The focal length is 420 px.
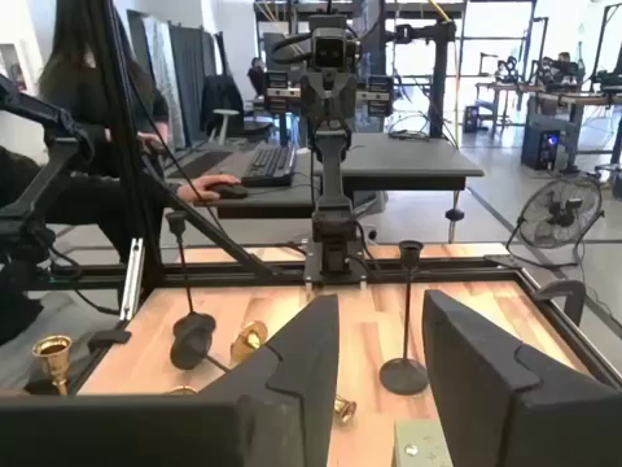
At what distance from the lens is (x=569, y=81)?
4.335m

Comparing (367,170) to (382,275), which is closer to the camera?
(382,275)

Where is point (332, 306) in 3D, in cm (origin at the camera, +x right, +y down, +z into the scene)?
(0.5, 1.6, 9.3)

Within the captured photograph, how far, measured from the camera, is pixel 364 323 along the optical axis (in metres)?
0.693

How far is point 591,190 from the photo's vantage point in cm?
242.8

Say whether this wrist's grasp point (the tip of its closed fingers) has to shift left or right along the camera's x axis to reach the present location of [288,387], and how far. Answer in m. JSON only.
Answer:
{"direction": "left", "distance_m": 0.022}

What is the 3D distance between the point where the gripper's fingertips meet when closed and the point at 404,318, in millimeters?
584

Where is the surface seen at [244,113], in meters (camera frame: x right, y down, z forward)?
(-0.587, -1.079, 3.841)

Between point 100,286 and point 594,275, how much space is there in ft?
8.603

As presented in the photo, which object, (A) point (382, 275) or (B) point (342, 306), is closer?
(B) point (342, 306)

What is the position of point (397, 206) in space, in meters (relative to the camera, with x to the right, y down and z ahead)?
(0.736, -0.224, 3.504)

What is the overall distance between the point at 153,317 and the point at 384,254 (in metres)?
0.466

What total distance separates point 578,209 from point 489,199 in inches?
47.76

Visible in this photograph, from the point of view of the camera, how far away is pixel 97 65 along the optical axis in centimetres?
68.2

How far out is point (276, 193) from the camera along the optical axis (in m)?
1.141

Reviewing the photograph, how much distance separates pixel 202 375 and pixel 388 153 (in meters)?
0.856

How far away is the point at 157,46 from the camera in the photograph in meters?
4.322

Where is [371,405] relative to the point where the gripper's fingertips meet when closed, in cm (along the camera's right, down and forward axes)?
(5.9, 20.1, 42.4)

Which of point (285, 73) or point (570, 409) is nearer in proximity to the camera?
point (570, 409)

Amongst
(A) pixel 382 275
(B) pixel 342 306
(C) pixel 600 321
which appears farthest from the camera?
(C) pixel 600 321

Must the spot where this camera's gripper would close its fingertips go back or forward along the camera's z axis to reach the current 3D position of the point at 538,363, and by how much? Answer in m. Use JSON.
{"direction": "back", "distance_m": 0.043}

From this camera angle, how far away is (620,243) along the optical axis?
2.736m

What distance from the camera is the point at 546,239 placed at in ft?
8.385

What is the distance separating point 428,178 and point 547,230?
74.89 inches

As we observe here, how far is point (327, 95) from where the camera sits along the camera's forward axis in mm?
539

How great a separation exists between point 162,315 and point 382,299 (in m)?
0.387

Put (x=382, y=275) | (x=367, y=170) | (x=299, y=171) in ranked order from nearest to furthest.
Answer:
(x=382, y=275), (x=367, y=170), (x=299, y=171)
